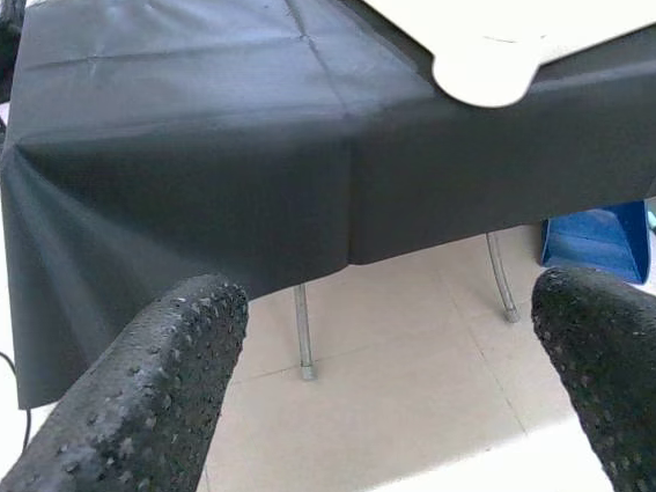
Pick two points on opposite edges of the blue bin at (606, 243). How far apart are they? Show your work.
Actual span ≈ 23.6 cm
Endpoints: (543, 243), (649, 243)
Apparent span = 649 - 543 = 106 px
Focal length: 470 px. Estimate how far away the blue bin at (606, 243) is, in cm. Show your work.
Depth = focal length * actual span / apparent span = 470 * 23.6 / 106 = 104.6 cm
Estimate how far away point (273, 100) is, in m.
0.240
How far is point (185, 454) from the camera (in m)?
0.068
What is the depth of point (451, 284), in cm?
100.4
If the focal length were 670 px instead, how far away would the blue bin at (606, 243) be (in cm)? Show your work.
Depth = focal length * actual span / apparent span = 670 * 23.6 / 106 = 149.2 cm
